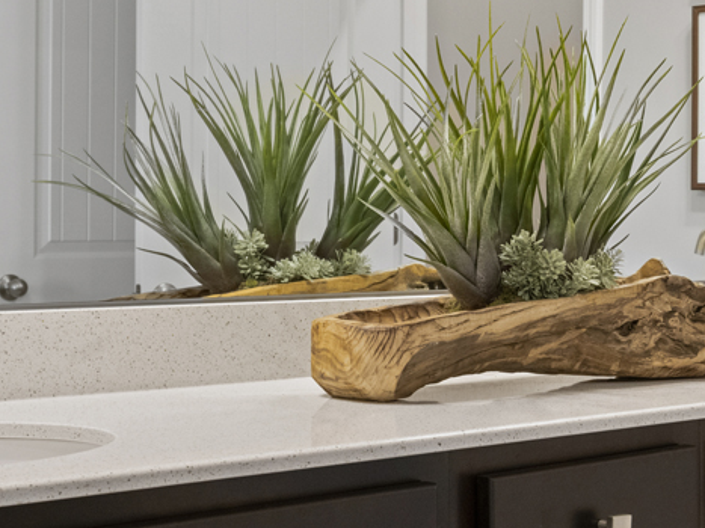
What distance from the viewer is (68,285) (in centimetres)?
170

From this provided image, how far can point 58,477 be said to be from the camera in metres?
1.13

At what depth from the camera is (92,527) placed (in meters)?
1.15

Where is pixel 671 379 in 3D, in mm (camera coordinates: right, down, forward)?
(406, 148, 1775)

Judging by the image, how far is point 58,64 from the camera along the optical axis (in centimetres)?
164

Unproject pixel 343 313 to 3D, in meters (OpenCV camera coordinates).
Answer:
(-0.01, 0.06, 1.82)

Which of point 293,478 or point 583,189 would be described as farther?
point 583,189

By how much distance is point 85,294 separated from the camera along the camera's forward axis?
5.63ft

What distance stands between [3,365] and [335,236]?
0.48m

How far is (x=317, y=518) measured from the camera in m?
1.24

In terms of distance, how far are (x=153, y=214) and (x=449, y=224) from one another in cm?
36

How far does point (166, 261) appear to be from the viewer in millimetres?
1775

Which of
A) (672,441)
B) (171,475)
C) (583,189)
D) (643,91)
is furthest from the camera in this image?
(643,91)

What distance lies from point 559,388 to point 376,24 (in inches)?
21.9

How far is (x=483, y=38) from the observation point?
201 centimetres

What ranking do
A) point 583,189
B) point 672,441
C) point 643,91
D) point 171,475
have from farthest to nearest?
point 643,91
point 583,189
point 672,441
point 171,475

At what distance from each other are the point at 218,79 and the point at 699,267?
36.2 inches

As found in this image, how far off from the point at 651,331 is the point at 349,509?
64 cm

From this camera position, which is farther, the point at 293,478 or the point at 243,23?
the point at 243,23

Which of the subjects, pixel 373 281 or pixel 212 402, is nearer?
pixel 212 402

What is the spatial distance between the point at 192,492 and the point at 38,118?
599mm

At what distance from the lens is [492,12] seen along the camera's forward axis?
203 cm

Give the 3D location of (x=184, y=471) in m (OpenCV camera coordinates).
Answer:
(-0.13, 0.17, 1.18)
